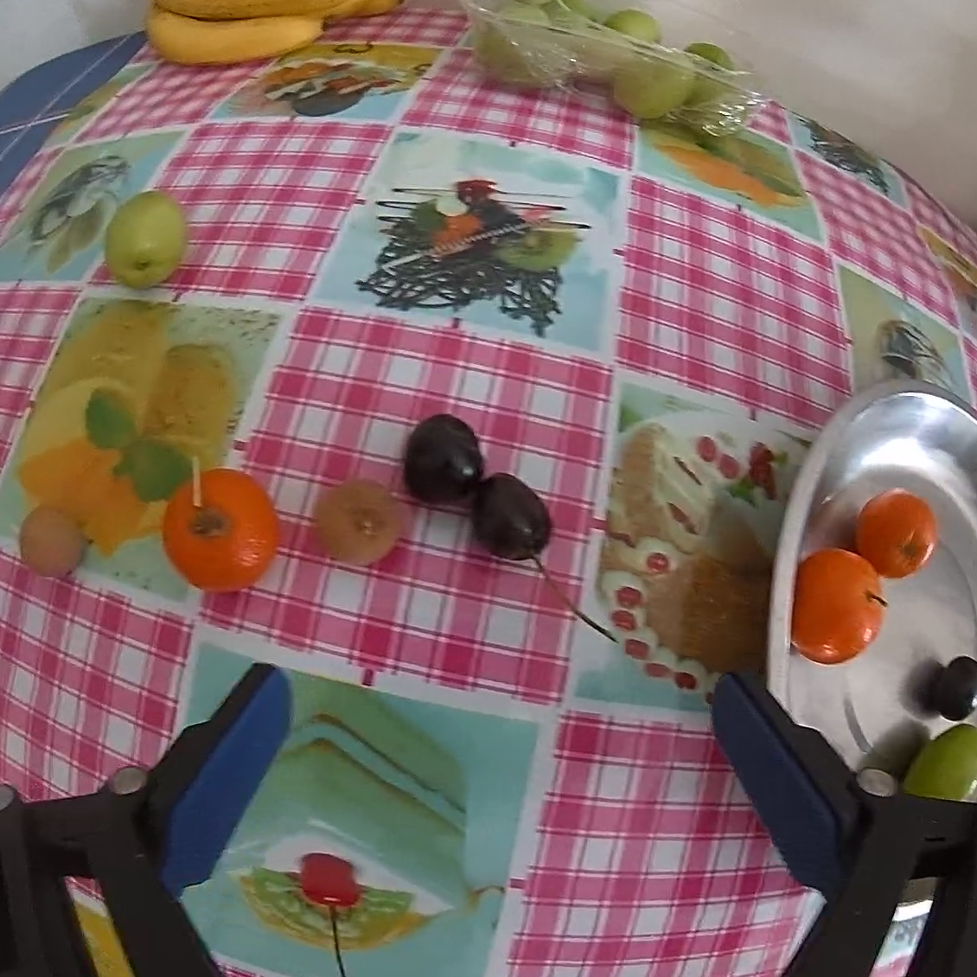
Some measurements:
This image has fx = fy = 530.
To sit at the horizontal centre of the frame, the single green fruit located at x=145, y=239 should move right.
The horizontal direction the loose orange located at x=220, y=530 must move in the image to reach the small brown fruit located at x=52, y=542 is left.
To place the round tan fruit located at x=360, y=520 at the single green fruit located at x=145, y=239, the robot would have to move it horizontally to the left in the image.
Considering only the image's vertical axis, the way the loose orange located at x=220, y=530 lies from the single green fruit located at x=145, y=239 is down.
